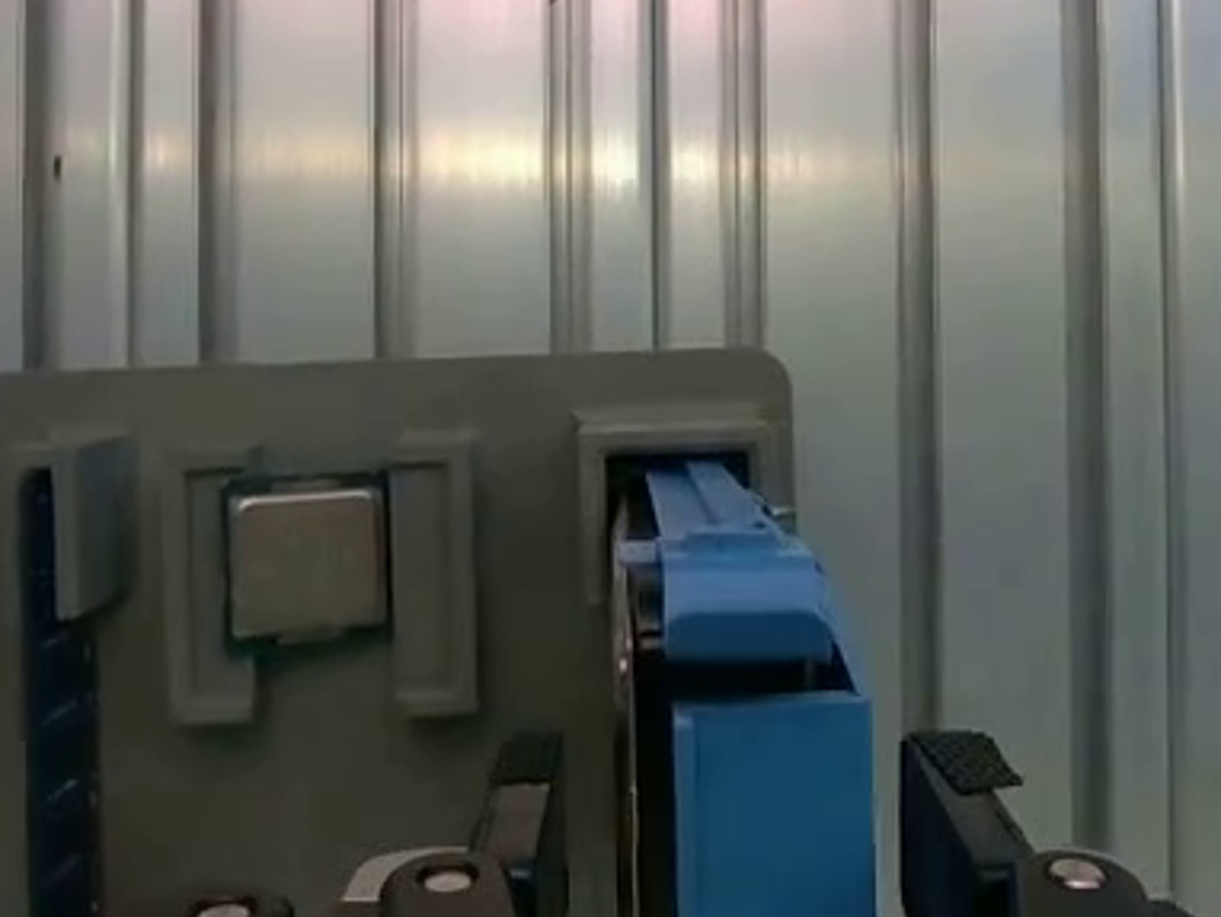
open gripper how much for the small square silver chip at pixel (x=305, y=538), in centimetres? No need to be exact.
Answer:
Maybe 3 centimetres.
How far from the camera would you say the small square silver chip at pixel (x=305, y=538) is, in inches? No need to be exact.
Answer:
About 11 inches.
